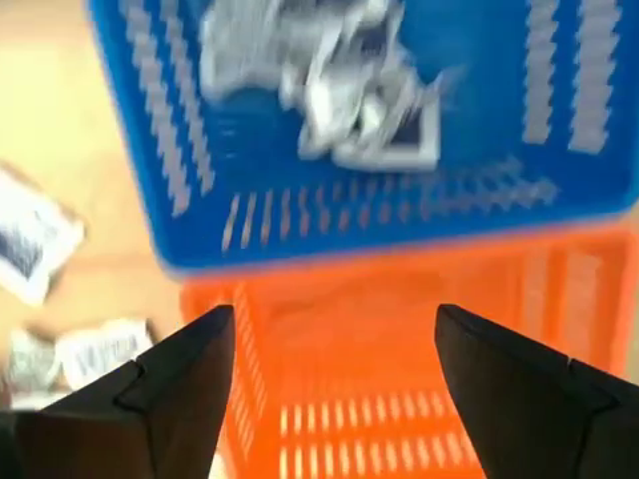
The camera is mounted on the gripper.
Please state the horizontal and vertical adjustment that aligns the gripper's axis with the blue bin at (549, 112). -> It's 8.2 cm right and 4.7 cm up in the gripper's frame.
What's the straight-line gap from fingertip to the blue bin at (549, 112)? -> Roughly 11.5 cm.
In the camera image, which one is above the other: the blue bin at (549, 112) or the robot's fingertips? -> In the camera image, the blue bin at (549, 112) is above the robot's fingertips.
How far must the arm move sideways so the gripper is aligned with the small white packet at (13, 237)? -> About 13.7 cm left, I think.
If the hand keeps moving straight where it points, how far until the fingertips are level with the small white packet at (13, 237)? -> 8.6 cm.
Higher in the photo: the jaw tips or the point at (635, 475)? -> In the photo, the jaw tips appear higher than the point at (635, 475).
